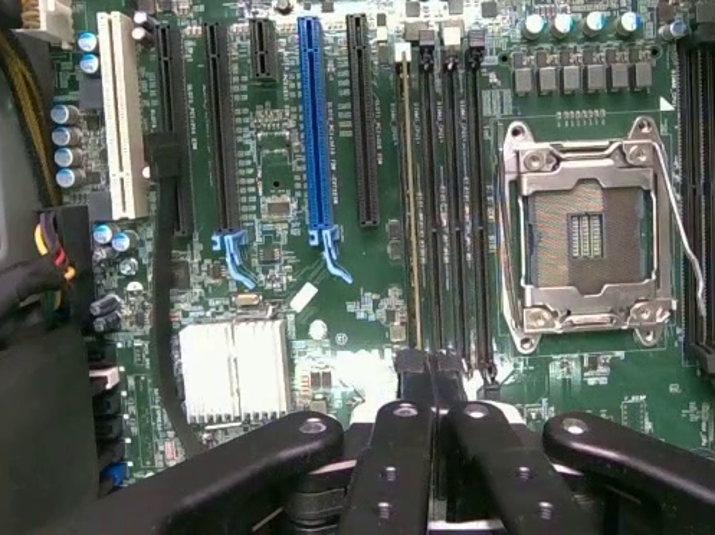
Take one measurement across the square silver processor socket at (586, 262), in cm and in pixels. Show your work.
True size ≈ 8.3 cm
Opposite edges: (583, 141), (588, 329)
Apparent size = √((588 - 583)² + (329 - 141)²) = 188 px
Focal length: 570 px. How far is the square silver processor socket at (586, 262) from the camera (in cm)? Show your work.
Depth = focal length × true size / apparent size = 570 × 8.3 / 188 = 25.2 cm
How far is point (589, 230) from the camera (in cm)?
25.1
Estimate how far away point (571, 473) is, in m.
0.10
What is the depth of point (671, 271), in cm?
25.4
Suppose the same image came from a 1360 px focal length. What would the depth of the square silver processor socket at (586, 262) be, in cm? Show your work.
Depth = focal length × true size / apparent size = 1360 × 8.3 / 188 = 60.0 cm
